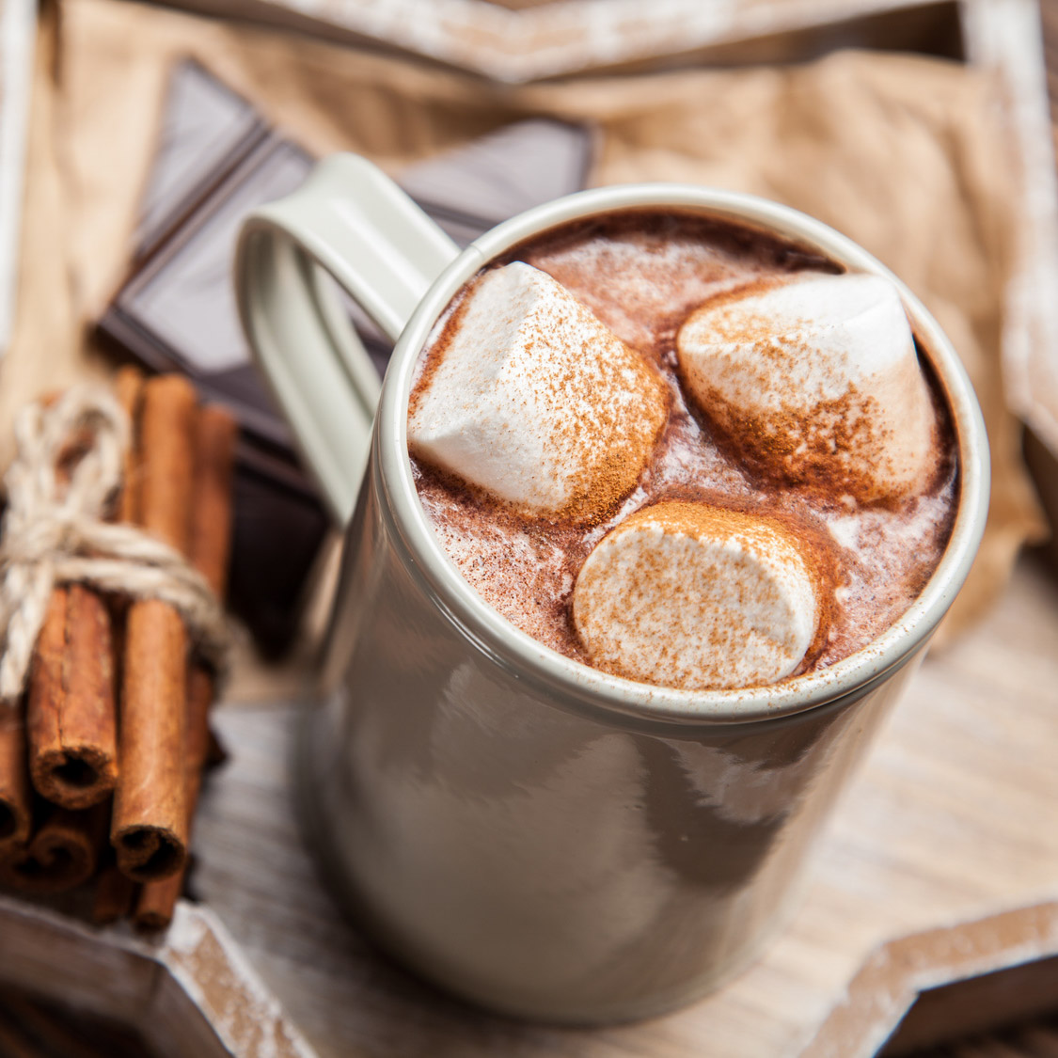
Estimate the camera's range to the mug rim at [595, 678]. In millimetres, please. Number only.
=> 204
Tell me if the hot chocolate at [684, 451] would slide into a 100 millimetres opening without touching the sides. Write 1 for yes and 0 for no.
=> 1
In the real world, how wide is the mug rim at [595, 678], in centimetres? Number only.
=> 7.7
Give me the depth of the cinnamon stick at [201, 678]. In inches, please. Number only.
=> 11.3
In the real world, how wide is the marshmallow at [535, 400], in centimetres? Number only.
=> 3.1
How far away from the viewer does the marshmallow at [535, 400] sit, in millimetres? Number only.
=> 219
